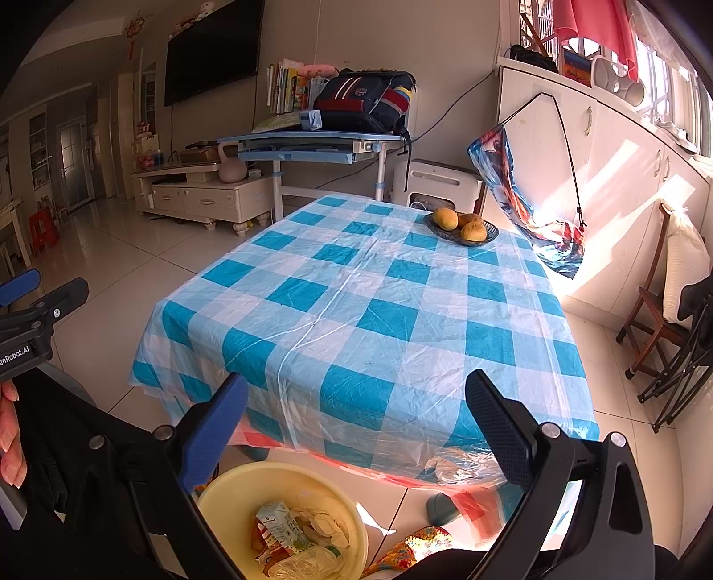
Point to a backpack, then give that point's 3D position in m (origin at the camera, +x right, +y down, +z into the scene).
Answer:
(370, 101), at (0.047, -0.677, 0.760)

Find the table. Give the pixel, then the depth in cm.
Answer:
(379, 312), 29.3 cm

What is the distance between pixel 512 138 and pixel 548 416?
1.009 meters

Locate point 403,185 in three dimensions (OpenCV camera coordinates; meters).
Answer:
(0.197, -0.473, 1.066)

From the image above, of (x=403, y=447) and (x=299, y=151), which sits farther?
(x=299, y=151)

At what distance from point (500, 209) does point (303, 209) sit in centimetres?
81.7

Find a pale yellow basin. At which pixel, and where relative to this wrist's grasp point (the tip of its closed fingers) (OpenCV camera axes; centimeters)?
[285, 482], offset (-10.5, 23.2, 19.9)

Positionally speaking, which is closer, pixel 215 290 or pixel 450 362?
pixel 450 362

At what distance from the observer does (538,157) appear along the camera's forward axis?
29.91 inches

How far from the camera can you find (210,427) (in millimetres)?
72

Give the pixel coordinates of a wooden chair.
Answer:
(655,312)

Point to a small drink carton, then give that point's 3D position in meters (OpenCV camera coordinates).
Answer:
(279, 524), at (-0.124, 0.362, 0.316)

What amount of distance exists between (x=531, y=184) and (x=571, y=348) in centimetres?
87.0

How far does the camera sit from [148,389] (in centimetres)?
35.9

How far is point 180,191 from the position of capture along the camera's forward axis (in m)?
1.481

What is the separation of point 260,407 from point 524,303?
1.151ft

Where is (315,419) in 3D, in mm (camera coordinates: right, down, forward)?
(-38, 113, 239)

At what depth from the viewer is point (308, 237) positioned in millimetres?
444

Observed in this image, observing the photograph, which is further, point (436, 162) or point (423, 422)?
point (436, 162)

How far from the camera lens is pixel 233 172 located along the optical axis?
4.208 feet

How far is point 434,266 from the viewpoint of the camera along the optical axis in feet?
1.272

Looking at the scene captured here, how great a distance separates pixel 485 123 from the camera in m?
0.960
